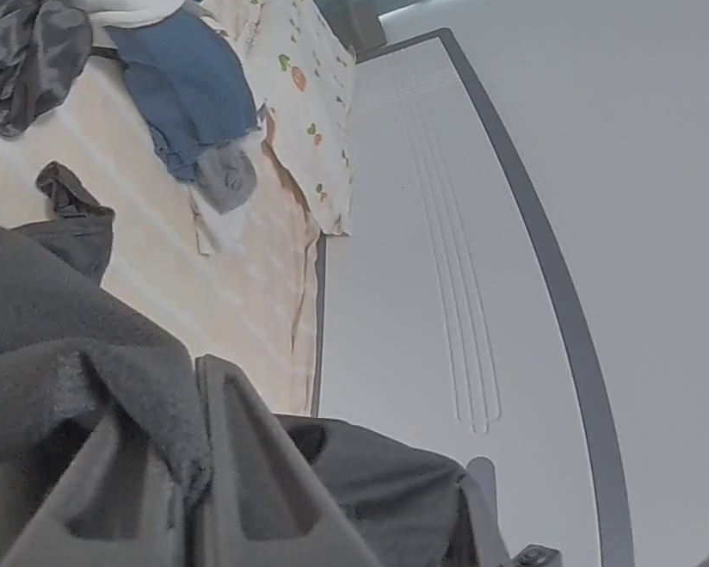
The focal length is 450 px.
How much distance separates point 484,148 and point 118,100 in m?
0.794

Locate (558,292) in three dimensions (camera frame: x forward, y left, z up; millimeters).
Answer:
(769, -336, -27)

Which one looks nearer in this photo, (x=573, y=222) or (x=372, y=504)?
(x=372, y=504)

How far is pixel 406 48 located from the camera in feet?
4.229

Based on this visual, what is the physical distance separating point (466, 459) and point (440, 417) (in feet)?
0.239

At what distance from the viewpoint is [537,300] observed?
2.519 ft

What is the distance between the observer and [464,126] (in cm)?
102.8

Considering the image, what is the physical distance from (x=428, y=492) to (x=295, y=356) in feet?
1.723

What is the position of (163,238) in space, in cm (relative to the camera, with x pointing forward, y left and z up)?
(45.6, 20.3, 4.2)

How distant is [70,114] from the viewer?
1.072ft

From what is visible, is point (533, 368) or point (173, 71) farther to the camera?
point (533, 368)

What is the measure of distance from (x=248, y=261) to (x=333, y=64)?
73.4 cm

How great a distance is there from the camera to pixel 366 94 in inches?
47.82

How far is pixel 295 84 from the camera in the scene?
764mm

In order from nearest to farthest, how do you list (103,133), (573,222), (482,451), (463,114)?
(103,133) < (482,451) < (573,222) < (463,114)

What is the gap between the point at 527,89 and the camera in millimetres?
1059

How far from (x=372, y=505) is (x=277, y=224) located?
611 mm

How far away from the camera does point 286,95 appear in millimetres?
746

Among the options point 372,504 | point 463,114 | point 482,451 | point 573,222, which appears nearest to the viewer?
point 372,504

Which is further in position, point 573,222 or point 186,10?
point 573,222

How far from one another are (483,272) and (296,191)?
0.386 m

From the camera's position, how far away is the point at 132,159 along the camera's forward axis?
41.5 centimetres

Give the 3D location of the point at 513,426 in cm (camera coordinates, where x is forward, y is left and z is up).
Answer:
(67.7, -23.0, -20.7)
